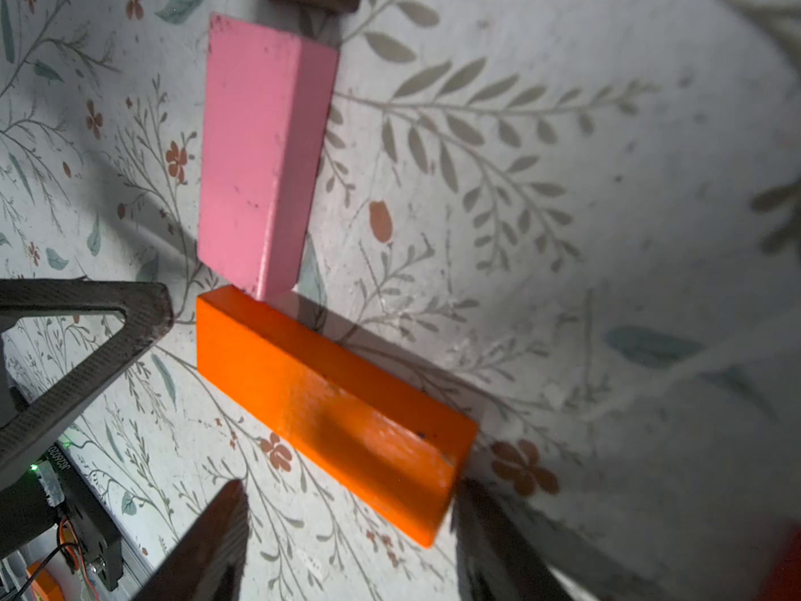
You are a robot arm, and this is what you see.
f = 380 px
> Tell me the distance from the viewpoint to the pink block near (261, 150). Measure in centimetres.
about 9.0 centimetres
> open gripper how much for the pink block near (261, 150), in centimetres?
about 3.1 centimetres
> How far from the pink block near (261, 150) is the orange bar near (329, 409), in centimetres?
about 6.0 centimetres
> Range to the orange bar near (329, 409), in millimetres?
about 95 millimetres
